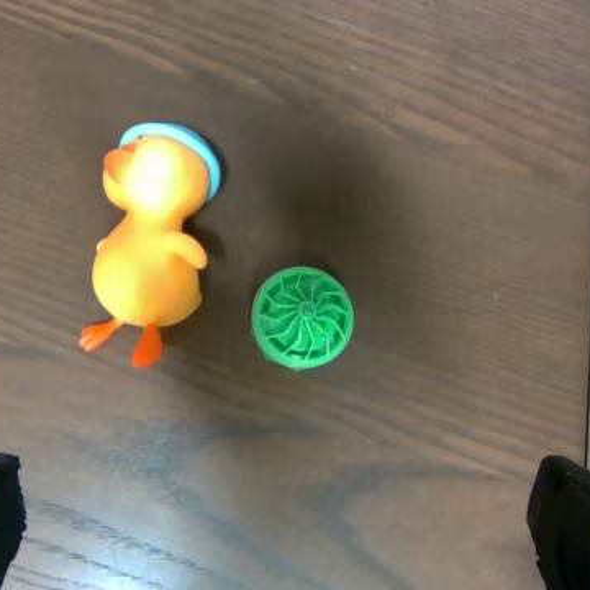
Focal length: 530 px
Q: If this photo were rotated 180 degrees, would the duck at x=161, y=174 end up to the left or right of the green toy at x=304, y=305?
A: Right.
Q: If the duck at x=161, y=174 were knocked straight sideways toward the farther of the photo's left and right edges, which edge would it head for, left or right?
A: Right.
